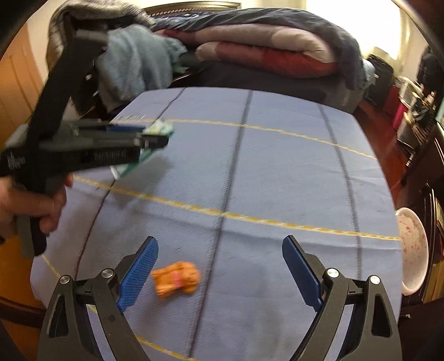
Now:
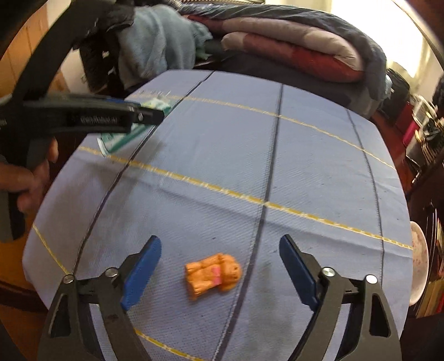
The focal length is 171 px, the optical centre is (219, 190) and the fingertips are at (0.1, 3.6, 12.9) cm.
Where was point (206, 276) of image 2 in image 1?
[168, 280]
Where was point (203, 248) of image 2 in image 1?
[168, 257]
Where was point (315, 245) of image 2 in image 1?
[275, 249]
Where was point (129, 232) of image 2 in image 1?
[113, 248]
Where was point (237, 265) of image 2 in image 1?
[196, 271]
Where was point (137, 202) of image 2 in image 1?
[117, 223]
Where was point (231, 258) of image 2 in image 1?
[190, 265]
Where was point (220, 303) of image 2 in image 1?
[185, 304]
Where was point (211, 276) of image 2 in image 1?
[172, 281]
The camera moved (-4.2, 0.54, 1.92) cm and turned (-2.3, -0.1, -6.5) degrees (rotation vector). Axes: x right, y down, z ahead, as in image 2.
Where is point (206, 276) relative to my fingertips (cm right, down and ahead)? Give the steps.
Same point in image 1: (168, 280)
Lens distortion: too large to triangulate
Depth by eye: about 11.0 cm
Right of the camera: about -1.0 cm
Down from the camera: about 6.1 cm
From the fingertips = (right, down, depth) - fingertips = (-1.0, 6.1, 11.0) - (0.1, 3.6, 12.9) = (-1.1, 2.5, -1.9) cm
If I closed now, would that point be between the fingertips? no
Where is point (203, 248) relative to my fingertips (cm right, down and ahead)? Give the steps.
Same point in image 1: (168, 257)
Lens distortion: too large to triangulate
Depth by eye: about 13.8 cm
Right of the camera: about -1.4 cm
Down from the camera: about 4.9 cm
From the fingertips = (right, down, depth) - fingertips = (-1.4, 4.9, 13.8) - (0.1, 3.6, 12.9) = (-1.5, 1.3, 0.9) cm
If I closed now, would that point be between the fingertips? maybe
